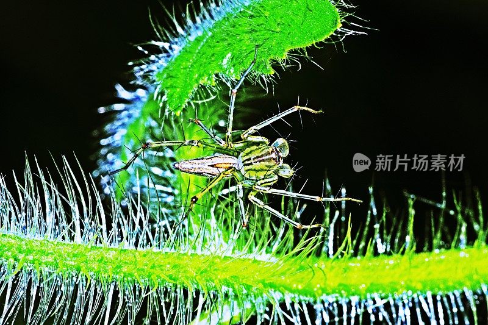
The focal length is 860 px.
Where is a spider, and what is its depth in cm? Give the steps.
Pixel: (241, 163)
Endpoints: (146, 142), (362, 201)
Size in pixels = √((362 - 146)² + (201 - 142)²) = 224 px
True size ≈ 1.8 cm
Distance = focal length · true size / size in pixels = 860 · 1.8 / 224 = 6.9 cm
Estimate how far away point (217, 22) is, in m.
0.068
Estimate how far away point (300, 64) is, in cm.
7.4
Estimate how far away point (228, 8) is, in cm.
6.8
